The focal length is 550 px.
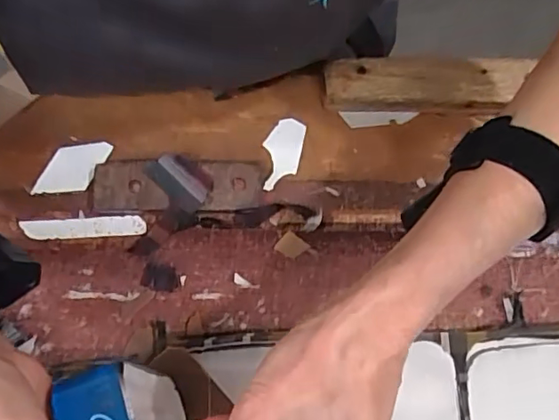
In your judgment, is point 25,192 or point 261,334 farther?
point 25,192

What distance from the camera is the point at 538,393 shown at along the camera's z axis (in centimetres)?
37.9

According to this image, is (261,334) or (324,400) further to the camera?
(261,334)

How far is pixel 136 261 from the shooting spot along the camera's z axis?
0.400 m

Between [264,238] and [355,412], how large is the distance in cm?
19.6

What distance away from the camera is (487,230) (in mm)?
240

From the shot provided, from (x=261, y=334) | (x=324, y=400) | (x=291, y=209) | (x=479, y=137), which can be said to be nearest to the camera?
(x=324, y=400)

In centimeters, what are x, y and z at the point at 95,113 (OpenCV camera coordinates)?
(-15.0, -7.9, 44.7)

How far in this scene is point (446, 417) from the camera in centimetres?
37.4

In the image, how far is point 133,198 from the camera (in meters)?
0.418

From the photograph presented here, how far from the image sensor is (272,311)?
0.392m

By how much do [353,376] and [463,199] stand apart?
3.71 inches

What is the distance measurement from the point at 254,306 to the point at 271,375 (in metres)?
0.161

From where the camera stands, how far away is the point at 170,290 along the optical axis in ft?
1.298

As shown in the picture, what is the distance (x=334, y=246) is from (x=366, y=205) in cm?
5.3

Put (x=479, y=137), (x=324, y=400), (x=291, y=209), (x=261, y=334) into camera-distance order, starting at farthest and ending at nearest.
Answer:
(x=291, y=209) → (x=261, y=334) → (x=479, y=137) → (x=324, y=400)

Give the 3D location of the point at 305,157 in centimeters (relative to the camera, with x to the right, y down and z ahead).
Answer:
(2.1, -4.2, 44.0)

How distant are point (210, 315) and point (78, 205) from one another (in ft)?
0.463

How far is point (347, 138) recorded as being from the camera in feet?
1.464

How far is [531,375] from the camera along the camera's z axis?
1.251 feet

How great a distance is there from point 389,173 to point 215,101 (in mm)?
154

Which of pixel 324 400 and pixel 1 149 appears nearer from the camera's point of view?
pixel 324 400

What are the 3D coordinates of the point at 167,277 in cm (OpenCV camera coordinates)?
(-8.1, 4.9, 39.8)
